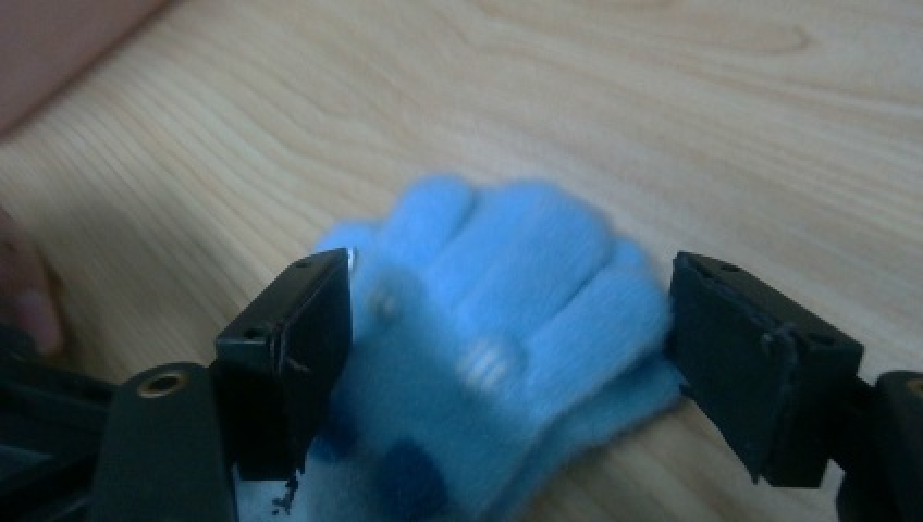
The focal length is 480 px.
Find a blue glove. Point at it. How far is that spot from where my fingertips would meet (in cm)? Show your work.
Where the fingertips would meet: at (498, 288), depth: about 11.2 cm
Blue glove: at (508, 366), depth: about 8.6 cm
Forward = object depth - fingertip depth = 8.6 - 11.2 = -2.6 cm
Right of the fingertips: about 0.0 cm
Down from the fingertips: about 1.3 cm
Straight-line distance = sqrt(forward^2 + right^2 + down^2) = sqrt((-2.6)^2 + 0.0^2 + 1.3^2) = 2.9 cm
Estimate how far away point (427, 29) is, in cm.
17.8
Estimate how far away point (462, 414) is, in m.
0.081
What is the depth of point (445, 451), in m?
0.080
